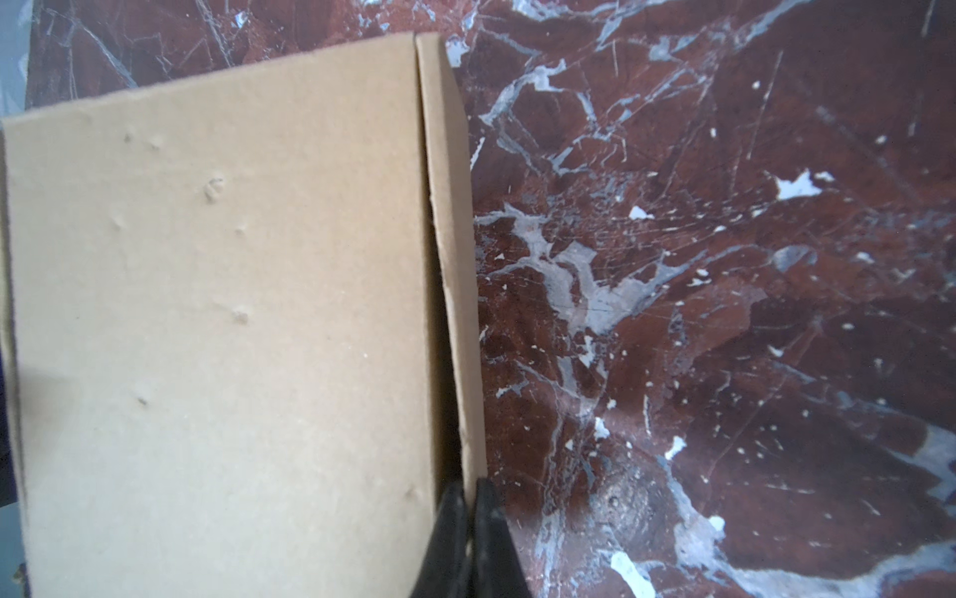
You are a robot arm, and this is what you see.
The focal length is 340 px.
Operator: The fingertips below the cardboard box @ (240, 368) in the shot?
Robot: Yes.
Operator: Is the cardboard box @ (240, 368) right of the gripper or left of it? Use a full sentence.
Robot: To grasp the cardboard box @ (240, 368), the jaws have to slide left.
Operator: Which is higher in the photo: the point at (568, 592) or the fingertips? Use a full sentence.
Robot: In the photo, the fingertips appear higher than the point at (568, 592).
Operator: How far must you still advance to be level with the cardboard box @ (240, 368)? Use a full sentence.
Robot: The axial distance from the jaws to the cardboard box @ (240, 368) is 15 mm.
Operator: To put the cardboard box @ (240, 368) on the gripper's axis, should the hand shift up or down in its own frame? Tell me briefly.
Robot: It's up in the gripper's frame.
